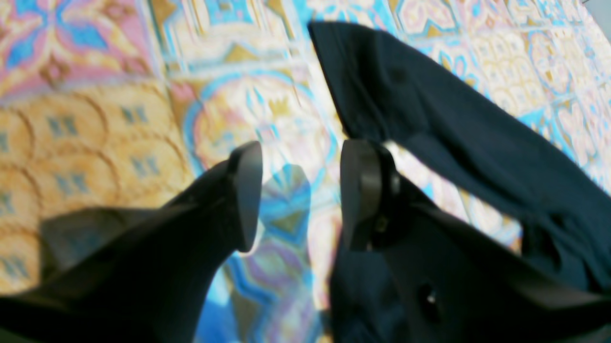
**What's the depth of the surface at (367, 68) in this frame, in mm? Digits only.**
192

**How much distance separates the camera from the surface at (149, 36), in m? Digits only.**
0.142

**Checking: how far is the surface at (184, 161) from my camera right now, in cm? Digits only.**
13.6

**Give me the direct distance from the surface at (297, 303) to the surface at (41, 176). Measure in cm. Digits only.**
13.5

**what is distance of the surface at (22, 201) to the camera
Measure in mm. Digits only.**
109

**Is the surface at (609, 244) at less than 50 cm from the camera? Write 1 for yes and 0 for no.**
1

